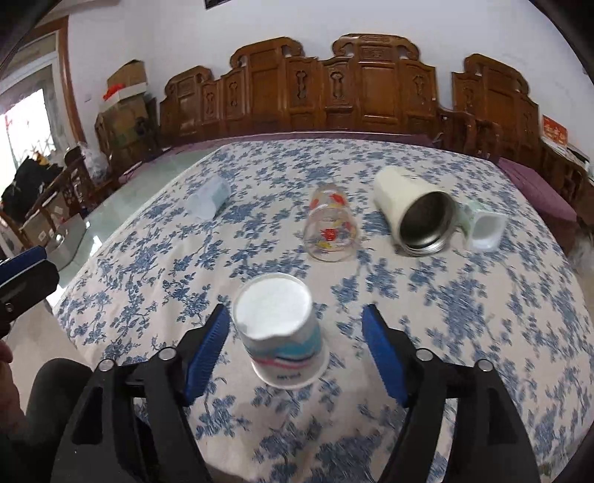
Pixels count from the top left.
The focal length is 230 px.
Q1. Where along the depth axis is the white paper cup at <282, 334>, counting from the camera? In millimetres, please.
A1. 126

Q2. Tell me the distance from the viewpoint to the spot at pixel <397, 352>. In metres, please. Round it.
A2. 0.08

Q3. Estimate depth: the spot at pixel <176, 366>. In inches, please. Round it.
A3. 3

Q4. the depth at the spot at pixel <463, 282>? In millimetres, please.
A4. 225

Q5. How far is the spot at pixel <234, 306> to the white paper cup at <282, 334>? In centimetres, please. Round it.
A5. 4

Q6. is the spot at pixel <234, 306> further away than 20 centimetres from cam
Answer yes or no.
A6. no

